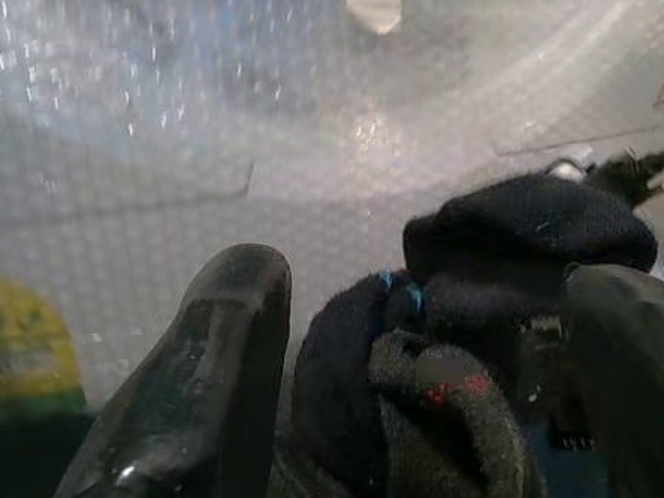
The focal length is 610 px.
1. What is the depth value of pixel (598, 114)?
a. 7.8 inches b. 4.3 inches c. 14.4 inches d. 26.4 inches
c. 14.4 inches
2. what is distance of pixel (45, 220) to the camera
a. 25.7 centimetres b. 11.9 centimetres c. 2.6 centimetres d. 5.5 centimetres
a. 25.7 centimetres
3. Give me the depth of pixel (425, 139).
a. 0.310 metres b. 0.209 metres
a. 0.310 metres
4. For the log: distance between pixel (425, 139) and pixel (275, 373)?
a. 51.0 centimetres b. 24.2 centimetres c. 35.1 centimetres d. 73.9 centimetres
b. 24.2 centimetres
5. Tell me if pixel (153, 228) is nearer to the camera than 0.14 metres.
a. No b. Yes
a. No
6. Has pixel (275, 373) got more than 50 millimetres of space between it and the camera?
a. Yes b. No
a. Yes
